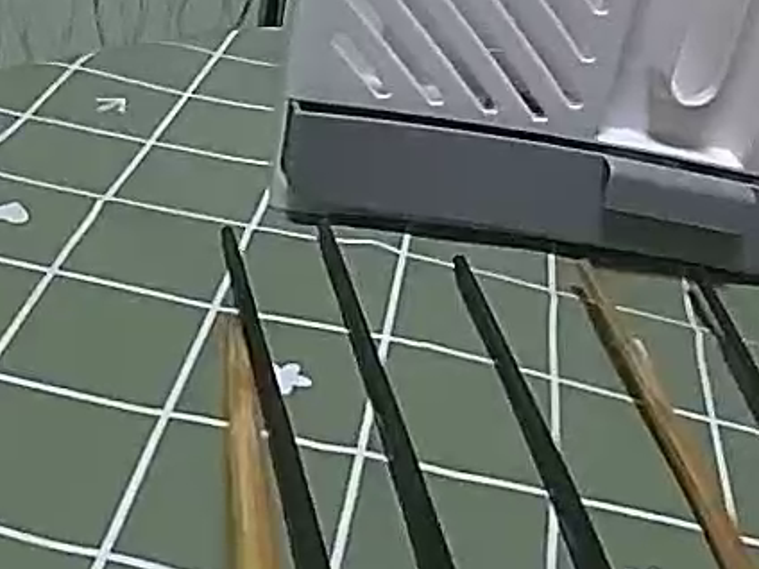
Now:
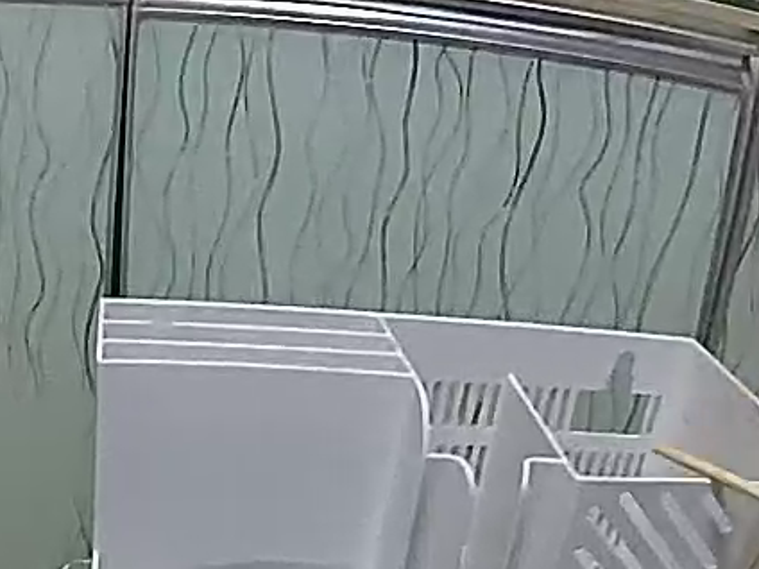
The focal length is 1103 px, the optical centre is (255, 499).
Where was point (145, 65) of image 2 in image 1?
out of view
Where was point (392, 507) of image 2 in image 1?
out of view
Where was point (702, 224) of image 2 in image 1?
out of view
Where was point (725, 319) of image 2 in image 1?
out of view
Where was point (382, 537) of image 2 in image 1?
out of view
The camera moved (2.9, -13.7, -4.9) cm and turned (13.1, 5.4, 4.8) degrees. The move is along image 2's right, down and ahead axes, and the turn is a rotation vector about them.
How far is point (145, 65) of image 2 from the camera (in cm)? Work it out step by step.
Same point in image 1: out of view, so can't triangulate
Estimated depth ≈ 73.1 cm
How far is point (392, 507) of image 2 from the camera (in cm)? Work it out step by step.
Same point in image 1: out of view, so can't triangulate
Estimated depth ≈ 36.4 cm
